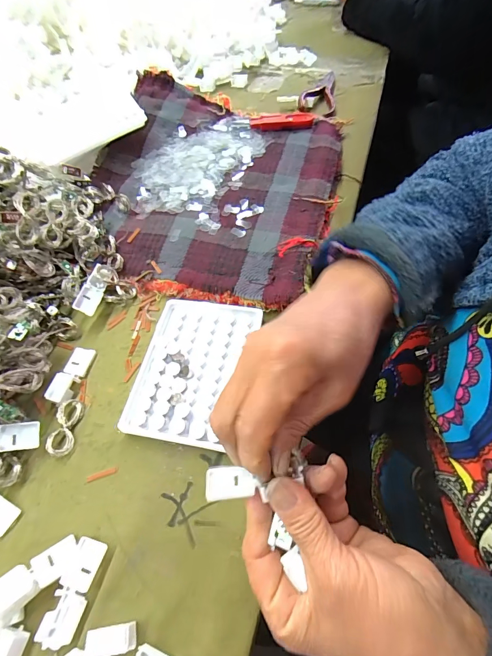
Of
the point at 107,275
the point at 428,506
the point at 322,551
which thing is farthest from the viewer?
the point at 107,275

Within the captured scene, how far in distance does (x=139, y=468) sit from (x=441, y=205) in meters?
0.31

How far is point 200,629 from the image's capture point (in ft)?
0.69

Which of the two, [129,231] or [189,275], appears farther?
[129,231]

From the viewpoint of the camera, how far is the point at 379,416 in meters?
0.37

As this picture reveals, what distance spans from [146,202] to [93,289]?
0.456 ft

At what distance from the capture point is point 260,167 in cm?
43.6

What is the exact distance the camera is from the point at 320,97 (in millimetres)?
542

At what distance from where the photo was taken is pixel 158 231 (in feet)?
1.27

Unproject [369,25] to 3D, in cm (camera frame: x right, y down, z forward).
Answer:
(22.2, -54.6, 63.6)

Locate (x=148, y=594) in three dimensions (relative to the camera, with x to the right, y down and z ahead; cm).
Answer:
(-6.2, 16.9, 22.4)

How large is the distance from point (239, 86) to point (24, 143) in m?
0.36

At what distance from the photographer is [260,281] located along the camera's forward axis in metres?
0.34

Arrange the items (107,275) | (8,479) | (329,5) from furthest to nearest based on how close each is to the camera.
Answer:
(329,5)
(107,275)
(8,479)

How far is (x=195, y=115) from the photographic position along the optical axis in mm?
478

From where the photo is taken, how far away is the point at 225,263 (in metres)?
0.35

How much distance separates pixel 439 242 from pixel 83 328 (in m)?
0.32

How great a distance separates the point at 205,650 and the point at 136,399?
167 mm

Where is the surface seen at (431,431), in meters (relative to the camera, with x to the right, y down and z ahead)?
(0.150, 0.084, 0.285)

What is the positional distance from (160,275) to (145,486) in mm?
195

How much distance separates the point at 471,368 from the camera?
9.08 inches

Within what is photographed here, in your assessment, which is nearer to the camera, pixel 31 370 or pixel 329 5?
pixel 31 370

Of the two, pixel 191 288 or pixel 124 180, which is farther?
pixel 124 180
